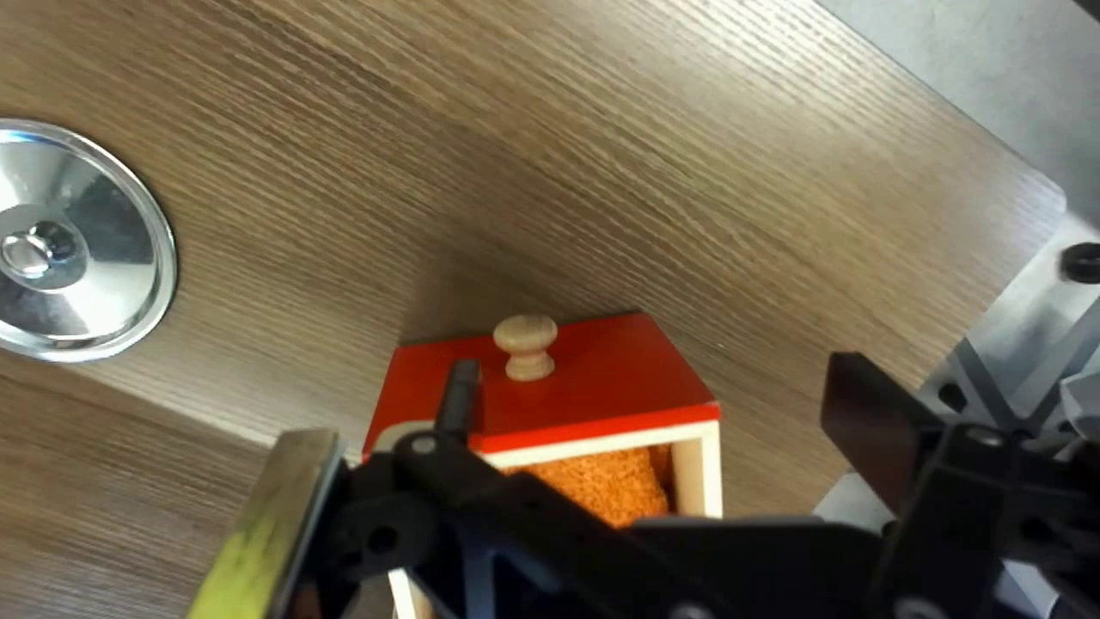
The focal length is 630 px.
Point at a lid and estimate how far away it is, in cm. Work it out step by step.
Pixel: (86, 235)
Edges: (88, 140), (88, 359)
Apparent span = 359 - 140 = 219 px
Real span ≈ 9.2 cm
Depth = focal length * real span / apparent span = 630 * 9.2 / 219 = 26.5 cm
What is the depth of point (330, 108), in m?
0.243
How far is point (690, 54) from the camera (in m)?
0.247
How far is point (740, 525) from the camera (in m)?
0.096
